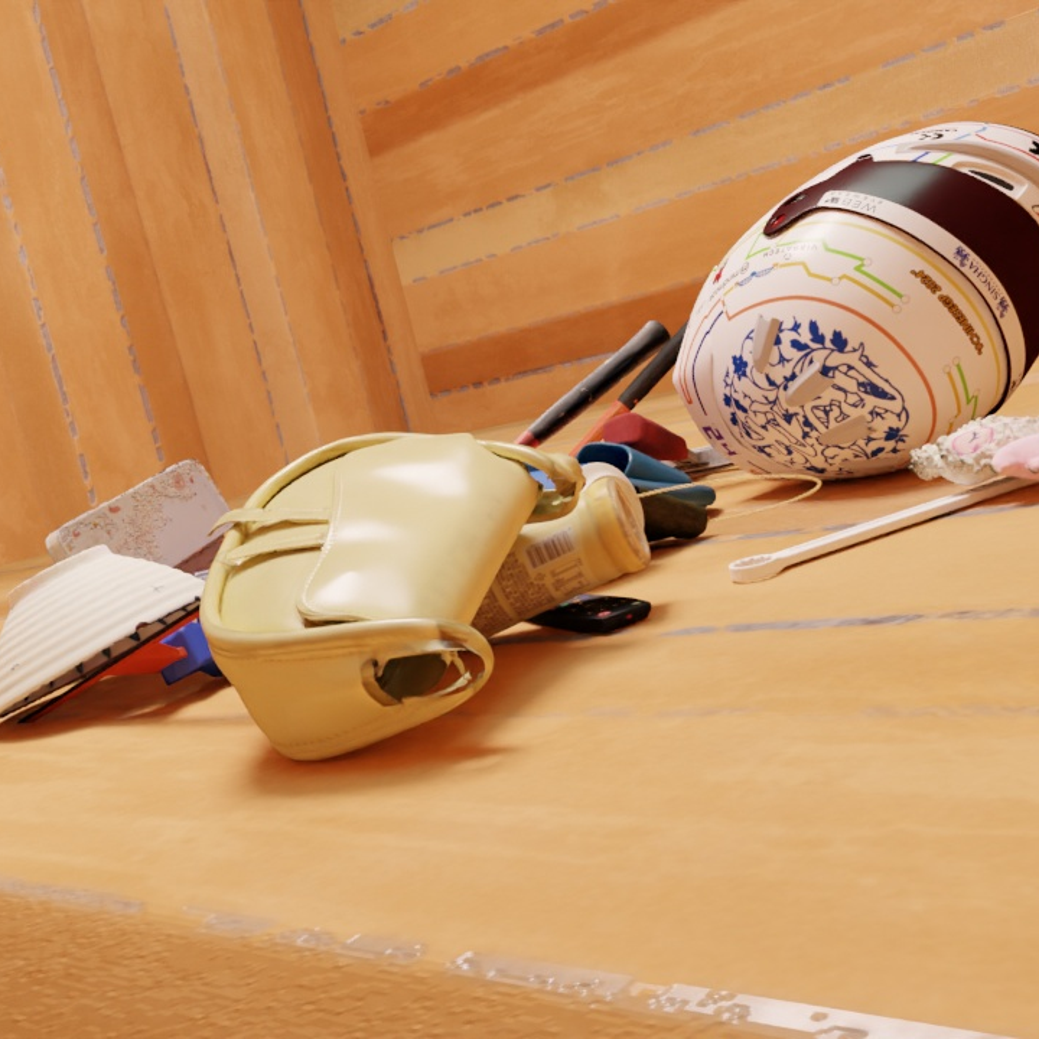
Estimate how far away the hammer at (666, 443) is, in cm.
120.1
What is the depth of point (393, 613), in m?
0.626
